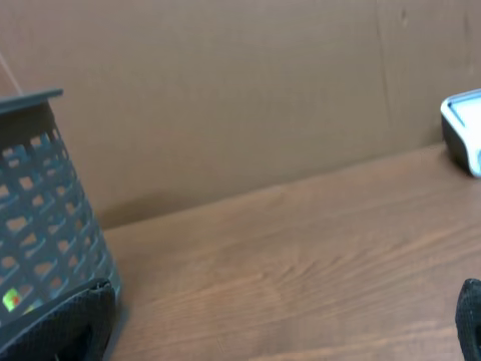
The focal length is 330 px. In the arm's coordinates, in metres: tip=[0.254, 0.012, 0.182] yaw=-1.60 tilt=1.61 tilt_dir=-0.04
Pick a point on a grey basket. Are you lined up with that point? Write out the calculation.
Grey basket: pixel (34, 252)
Where the gripper would land if lowered straight down: below the image
Offset right in the image ≈ -0.229 m
Offset up in the image ≈ 0.153 m
Image right, in the arm's axes = (cos(yaw), sin(yaw)) = (cos(-1.60), sin(-1.60)) = (-0.029, -1.000)
Image up, in the arm's axes = (-sin(yaw), cos(yaw)) = (1.000, -0.029)
Move = offset right × image right + offset up × image up = -0.229 × (-0.029, -1.000) + 0.153 × (1.000, -0.029) = (0.160, 0.225) m
Target = tip + move = (0.254, 0.012) + (0.160, 0.225) = (0.414, 0.237) m
Length of the move = √(0.160² + 0.225²) = 0.276 m
Lined up (within 0.02 m)? 0.276 ≥ 0.02, so no
